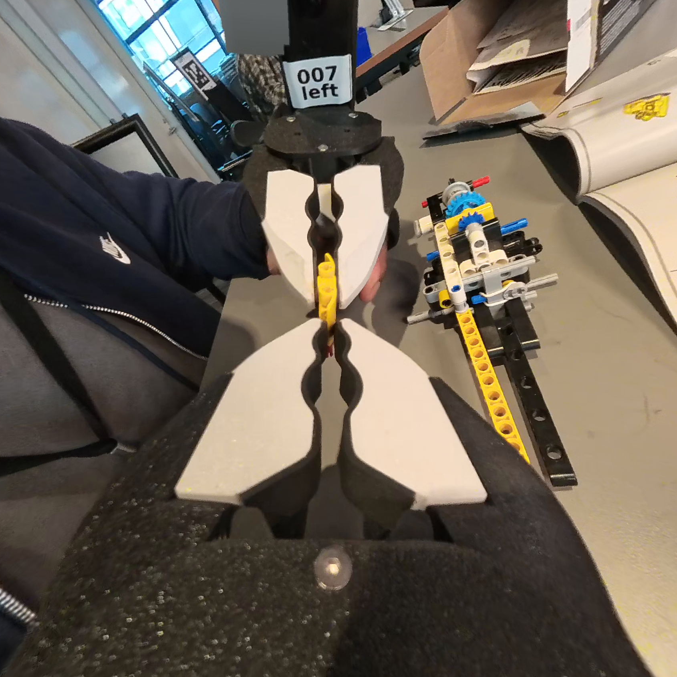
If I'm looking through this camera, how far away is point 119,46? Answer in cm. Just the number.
319.7

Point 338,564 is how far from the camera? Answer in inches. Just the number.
2.0

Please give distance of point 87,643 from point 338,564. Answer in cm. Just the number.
3.5

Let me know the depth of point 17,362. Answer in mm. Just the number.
199

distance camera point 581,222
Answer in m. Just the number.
0.212

